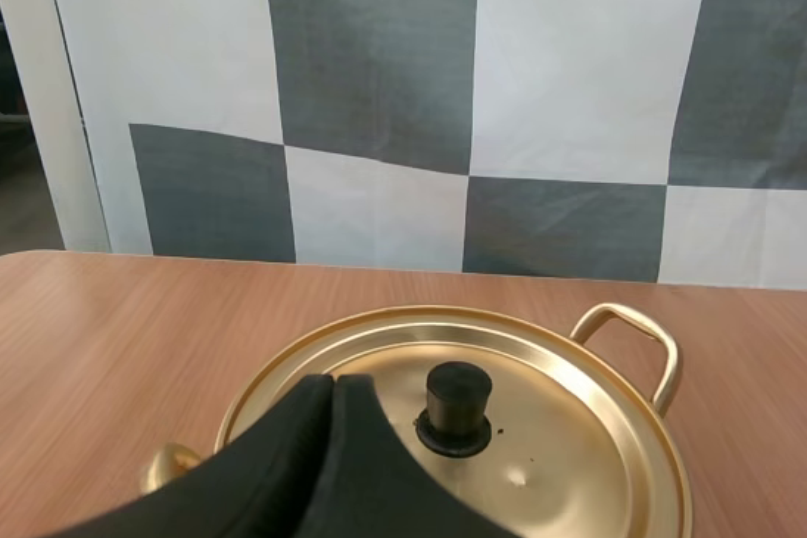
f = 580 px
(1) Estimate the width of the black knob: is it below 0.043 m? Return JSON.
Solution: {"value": true}
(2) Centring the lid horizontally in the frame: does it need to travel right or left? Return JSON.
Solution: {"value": "left"}
